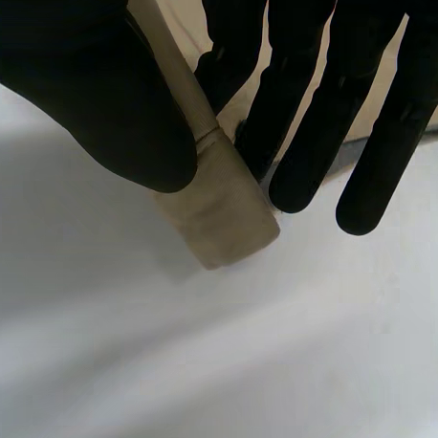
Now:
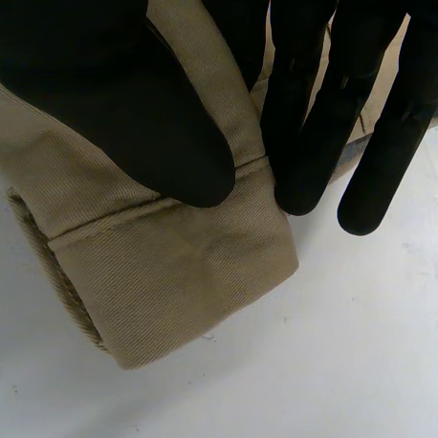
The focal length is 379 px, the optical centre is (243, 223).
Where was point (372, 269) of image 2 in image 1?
[325, 255]
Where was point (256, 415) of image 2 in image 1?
[232, 343]
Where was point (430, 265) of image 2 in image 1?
[373, 255]
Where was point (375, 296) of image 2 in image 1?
[325, 274]
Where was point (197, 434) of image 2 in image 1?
[193, 349]
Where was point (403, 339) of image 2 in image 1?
[344, 306]
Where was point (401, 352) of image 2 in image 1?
[341, 315]
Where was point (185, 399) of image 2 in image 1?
[186, 326]
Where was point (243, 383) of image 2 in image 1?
[224, 322]
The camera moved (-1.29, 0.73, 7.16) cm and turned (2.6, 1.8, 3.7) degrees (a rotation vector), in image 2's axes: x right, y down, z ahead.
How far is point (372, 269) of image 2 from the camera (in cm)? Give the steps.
Match in image 1: (325, 255)
Lens distortion: small
Corrected for the turn = (325, 255) rotated by (-2.6, -1.8, -3.7) degrees = (315, 267)
Parallax in x = 315 - 372 = -57 px
Pixels from centre = 315 - 243 = 72 px
Depth = (focal length * move right - pixels from centre * move ahead) / parallax = (379 * (-1.29) - 72 * 7.16) / (-57) = (-488.91 - 515.52) / (-57) = -1004.43 / (-57) = 17.6 cm
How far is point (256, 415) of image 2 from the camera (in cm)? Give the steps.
Match in image 1: (232, 343)
Lens distortion: small
Corrected for the turn = (232, 343) rotated by (-2.6, -1.8, -3.7) degrees = (228, 363)
Parallax in y = 363 - 415 = -52 px
Pixels from centre = 363 - 223 = 140 px
Depth = (focal length * move down - pixels from centre * move ahead) / parallax = (379 * 0.73 - 140 * 7.16) / (-52) = (276.67 - 1002.4) / (-52) = -725.73 / (-52) = 14.0 cm
